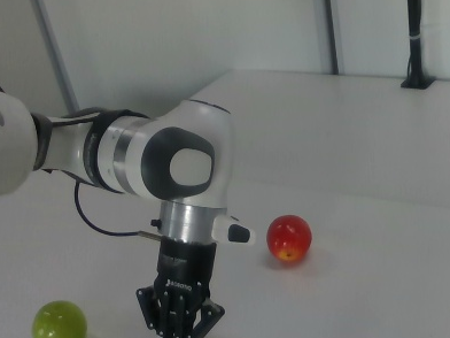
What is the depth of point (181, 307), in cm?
94.0
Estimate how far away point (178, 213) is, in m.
0.90
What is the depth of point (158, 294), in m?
0.96
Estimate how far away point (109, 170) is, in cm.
84.0
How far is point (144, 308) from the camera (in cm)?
97.2
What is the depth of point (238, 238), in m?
0.94
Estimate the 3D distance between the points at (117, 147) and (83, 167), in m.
0.07
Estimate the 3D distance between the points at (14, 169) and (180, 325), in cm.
36.7
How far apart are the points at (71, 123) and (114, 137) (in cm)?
6.1
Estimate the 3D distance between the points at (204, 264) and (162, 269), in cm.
5.6
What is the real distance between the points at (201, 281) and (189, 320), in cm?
6.4
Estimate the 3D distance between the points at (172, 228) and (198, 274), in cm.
7.1
